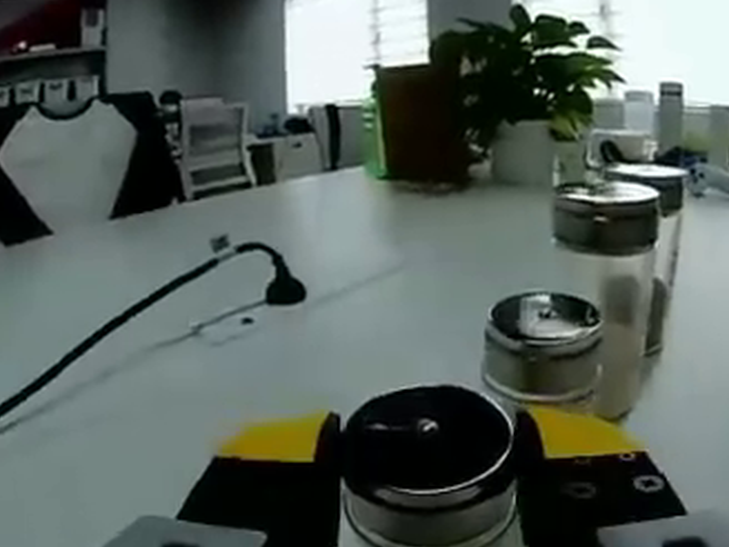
Q: Please identify which of the spot at pixel x=587, y=363 and the spot at pixel x=176, y=456 is nearest the camera.
A: the spot at pixel x=587, y=363
Q: Camera distance of the spot at pixel x=396, y=30?
A: 3.06 m
Q: please estimate depth for the spot at pixel x=454, y=18
A: 2.62 m
Q: Work out how far the spot at pixel x=167, y=221 is from the camera's viewpoint.
A: 0.78 m
Q: Compute the depth of the spot at pixel x=341, y=43 in camera coordinates.
A: 3.49 m
Q: At what distance from the camera does the spot at pixel x=123, y=30 appear?
A: 3.98 m
